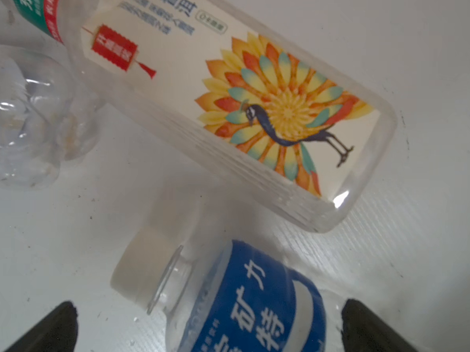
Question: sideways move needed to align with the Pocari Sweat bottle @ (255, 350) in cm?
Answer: From here, 1.8 centimeters right.

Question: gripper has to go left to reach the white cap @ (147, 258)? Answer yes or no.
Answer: yes

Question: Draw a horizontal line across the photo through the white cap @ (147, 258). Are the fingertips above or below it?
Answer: The fingertips appear below the white cap @ (147, 258) in the photo.

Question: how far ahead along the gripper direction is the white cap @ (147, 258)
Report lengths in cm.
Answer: Roughly 6.2 centimeters ahead of the tips.

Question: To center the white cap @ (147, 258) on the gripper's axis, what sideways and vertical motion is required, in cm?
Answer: It's 3.9 centimeters left and 3.4 centimeters down.

